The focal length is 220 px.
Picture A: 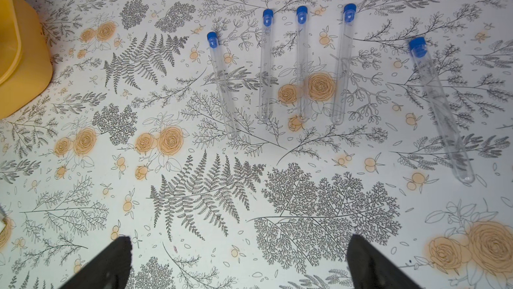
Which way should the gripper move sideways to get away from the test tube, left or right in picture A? Left
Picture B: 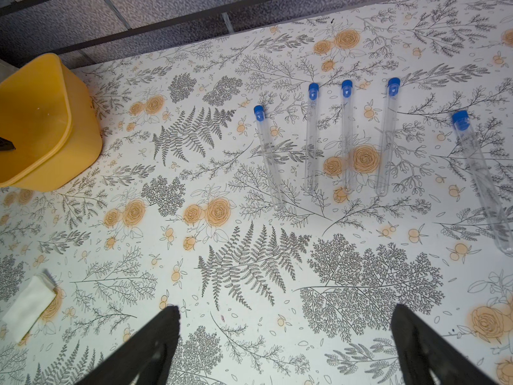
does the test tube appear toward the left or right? Right
